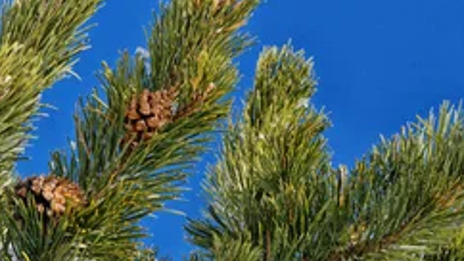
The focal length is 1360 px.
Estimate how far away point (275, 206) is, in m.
1.093
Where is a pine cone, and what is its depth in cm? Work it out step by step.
Pixel: (50, 194)
Opposite edges: (16, 189), (83, 200)
Size in pixels = √((83 − 16)² + (200 − 189)²) = 68 px
Real size ≈ 4.9 cm
Depth = focal length × real size ÷ size in pixels = 1360 × 4.9 ÷ 68 = 98.0 cm
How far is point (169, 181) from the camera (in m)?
1.051
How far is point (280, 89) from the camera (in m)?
1.319
